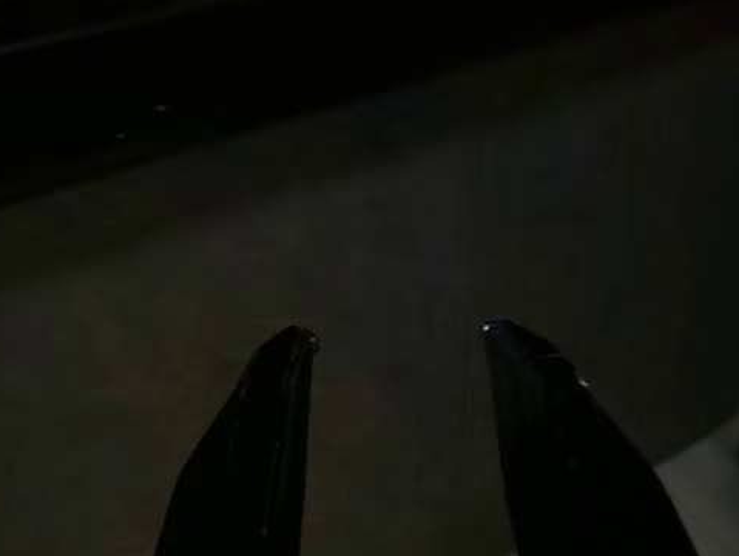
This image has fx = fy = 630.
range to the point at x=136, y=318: 30 centimeters
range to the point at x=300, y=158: 30 centimeters
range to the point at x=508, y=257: 43 centimeters
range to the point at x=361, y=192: 33 centimeters
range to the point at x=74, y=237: 26 centimeters
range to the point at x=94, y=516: 37 centimeters
